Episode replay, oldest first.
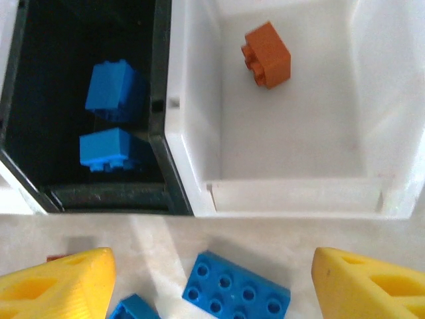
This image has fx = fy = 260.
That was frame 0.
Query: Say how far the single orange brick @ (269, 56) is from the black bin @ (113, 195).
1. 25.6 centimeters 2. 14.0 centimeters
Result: 2.
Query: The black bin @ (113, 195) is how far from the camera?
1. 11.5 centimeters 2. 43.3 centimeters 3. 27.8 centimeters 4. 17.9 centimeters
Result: 4.
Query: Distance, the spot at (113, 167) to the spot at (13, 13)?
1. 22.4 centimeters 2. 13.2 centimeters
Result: 2.
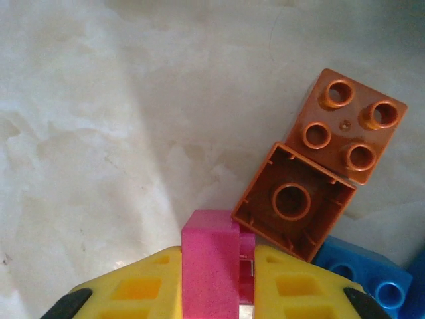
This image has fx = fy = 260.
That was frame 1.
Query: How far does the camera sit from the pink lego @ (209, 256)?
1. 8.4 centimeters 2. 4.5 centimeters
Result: 1.
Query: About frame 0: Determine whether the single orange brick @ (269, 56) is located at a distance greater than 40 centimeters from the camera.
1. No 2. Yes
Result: 1.
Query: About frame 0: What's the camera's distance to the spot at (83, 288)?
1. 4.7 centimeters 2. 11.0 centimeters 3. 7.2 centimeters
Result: 3.
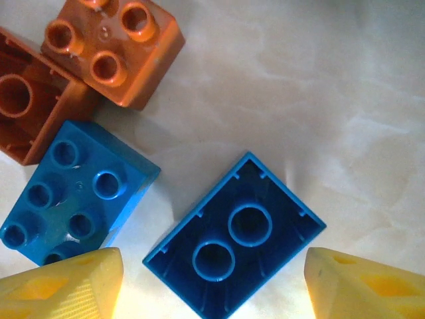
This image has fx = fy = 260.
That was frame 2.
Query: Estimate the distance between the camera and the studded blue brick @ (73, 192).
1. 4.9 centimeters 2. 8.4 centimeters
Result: 2.
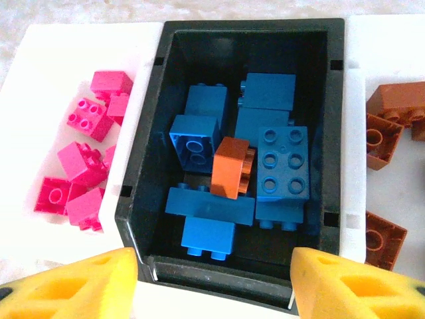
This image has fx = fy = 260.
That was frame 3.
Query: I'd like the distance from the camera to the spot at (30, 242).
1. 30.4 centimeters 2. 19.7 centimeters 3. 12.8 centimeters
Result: 2.
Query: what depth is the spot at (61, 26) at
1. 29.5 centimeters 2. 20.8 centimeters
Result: 2.
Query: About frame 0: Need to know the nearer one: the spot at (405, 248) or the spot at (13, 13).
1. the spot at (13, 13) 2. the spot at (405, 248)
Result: 2.
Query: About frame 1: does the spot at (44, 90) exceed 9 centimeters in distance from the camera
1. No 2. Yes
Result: 2.
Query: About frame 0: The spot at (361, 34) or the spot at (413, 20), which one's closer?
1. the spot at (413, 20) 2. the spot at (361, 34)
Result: 1.
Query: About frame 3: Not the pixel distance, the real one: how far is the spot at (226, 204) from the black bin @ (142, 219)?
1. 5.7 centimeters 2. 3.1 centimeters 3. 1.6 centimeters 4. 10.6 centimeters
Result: 1.
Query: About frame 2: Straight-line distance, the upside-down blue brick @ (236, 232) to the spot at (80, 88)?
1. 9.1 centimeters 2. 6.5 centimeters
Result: 2.
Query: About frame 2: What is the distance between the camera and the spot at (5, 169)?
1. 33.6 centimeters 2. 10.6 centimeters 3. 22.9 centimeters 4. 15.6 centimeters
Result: 2.
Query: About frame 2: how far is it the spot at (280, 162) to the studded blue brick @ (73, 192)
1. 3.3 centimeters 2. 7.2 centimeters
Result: 2.
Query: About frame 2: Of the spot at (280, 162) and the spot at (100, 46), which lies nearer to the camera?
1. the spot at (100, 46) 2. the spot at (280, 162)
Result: 1.
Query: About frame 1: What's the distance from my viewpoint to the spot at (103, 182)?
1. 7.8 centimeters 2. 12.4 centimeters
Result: 2.
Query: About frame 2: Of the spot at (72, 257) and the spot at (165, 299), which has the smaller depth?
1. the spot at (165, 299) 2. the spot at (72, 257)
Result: 2.
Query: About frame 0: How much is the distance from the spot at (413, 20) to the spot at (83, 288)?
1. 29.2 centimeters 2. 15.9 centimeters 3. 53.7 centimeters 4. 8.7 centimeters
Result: 2.
